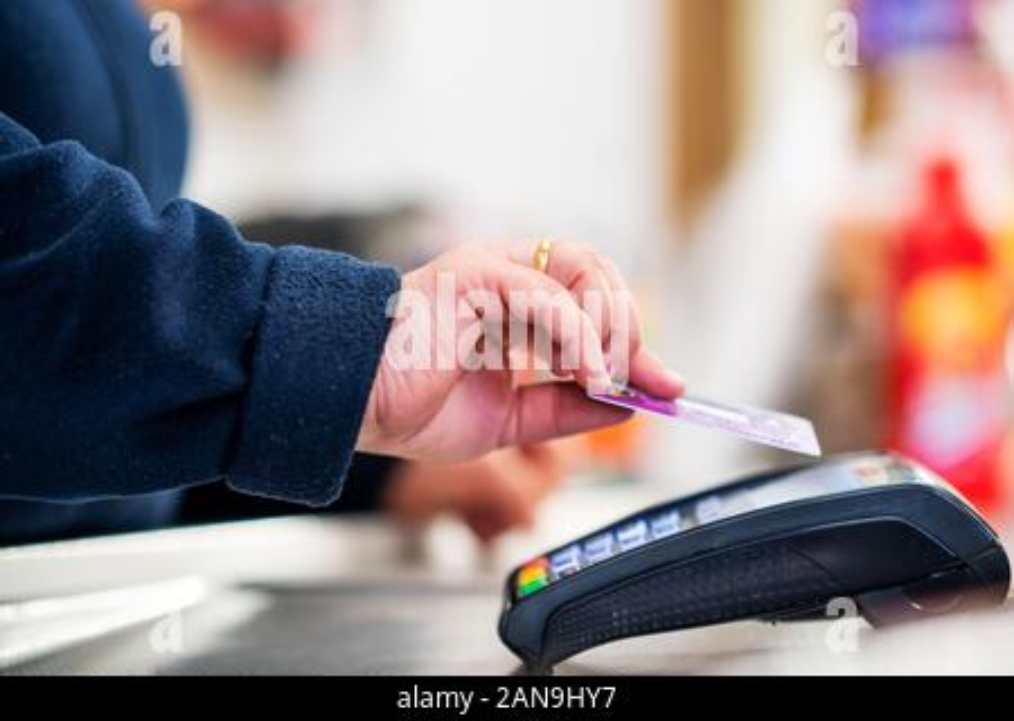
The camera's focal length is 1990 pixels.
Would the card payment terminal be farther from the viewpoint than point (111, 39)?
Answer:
No
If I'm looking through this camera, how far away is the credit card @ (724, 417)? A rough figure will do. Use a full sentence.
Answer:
The distance between the lens and the credit card @ (724, 417) is 68 centimetres.
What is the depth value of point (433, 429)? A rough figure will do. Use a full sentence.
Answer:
The depth of point (433, 429) is 70 centimetres.
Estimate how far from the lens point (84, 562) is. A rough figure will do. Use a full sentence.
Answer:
Point (84, 562) appears at a camera distance of 81 centimetres.
